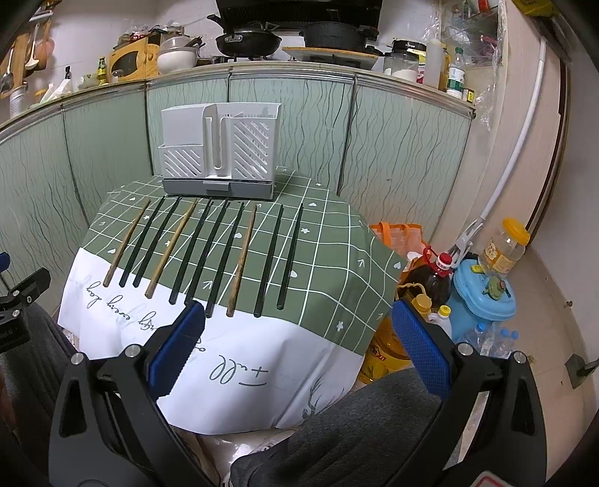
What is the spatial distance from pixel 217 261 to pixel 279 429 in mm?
259

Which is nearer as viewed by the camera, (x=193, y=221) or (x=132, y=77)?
(x=193, y=221)

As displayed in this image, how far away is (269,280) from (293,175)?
358 mm

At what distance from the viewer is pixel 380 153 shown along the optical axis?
720 mm

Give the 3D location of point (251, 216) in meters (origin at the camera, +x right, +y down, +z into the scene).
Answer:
(-0.078, -0.038, 0.382)

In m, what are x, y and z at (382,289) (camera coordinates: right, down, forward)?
(0.140, 0.082, 0.351)

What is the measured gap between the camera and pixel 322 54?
740mm

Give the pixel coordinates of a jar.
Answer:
(505, 247)

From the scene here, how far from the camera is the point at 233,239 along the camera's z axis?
0.338 metres

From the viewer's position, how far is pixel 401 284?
2.001 feet

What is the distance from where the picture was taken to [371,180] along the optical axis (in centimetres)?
78.4

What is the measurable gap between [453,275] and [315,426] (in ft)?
2.388

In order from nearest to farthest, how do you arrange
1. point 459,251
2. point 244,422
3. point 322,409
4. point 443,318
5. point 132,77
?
1. point 244,422
2. point 322,409
3. point 443,318
4. point 459,251
5. point 132,77

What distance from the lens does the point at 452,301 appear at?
59.4cm

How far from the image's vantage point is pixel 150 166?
94.0cm

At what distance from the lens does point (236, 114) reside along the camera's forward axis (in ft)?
1.329

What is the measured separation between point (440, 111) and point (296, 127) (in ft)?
1.702

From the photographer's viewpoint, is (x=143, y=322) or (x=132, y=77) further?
(x=132, y=77)
